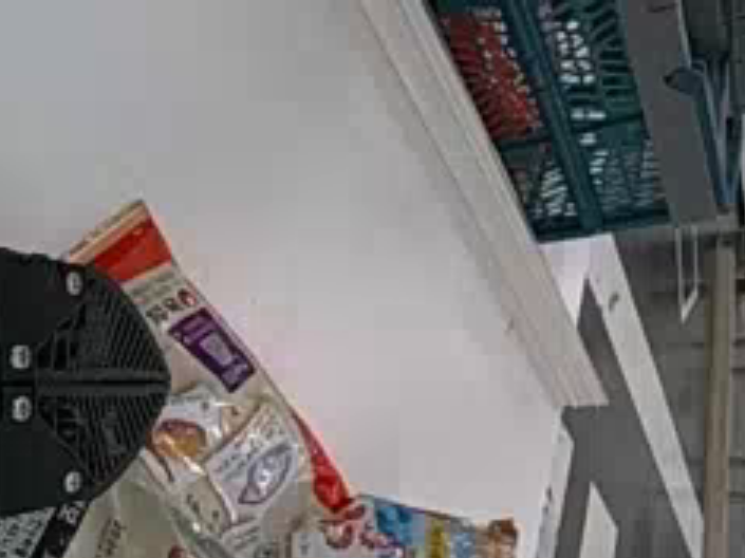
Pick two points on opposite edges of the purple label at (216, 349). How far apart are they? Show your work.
Real size ≈ 3.5 cm
Opposite edges: (184, 317), (245, 378)
Size in pixels = √((245 - 184)² + (378 - 317)²) = 86 px
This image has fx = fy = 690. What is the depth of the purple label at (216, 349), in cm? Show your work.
Distance = focal length · real size / size in pixels = 690 · 3.5 / 86 = 28.1 cm
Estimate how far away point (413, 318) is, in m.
0.422
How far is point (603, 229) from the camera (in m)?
0.513
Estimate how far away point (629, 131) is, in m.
0.447
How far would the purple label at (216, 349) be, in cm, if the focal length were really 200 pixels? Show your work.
Distance = focal length · real size / size in pixels = 200 · 3.5 / 86 = 8.1 cm
